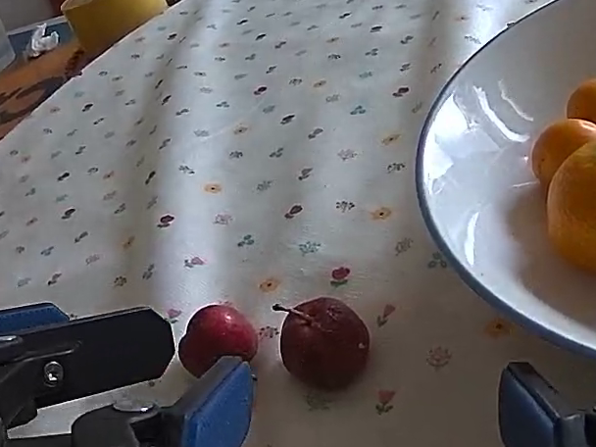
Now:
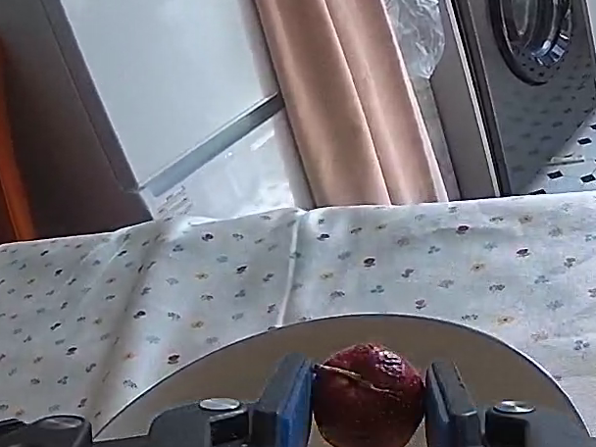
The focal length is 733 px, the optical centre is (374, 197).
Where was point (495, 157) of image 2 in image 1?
out of view
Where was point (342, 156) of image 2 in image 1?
out of view
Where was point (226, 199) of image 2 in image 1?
out of view
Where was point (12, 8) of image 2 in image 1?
out of view
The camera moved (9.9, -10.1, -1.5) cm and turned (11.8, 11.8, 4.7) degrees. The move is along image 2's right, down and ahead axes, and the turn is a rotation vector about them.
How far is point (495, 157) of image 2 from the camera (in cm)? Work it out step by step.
Match in image 1: out of view, so can't triangulate
Depth ≈ 175.7 cm
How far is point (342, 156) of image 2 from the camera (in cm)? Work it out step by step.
Match in image 1: out of view, so can't triangulate
Depth ≈ 130.6 cm
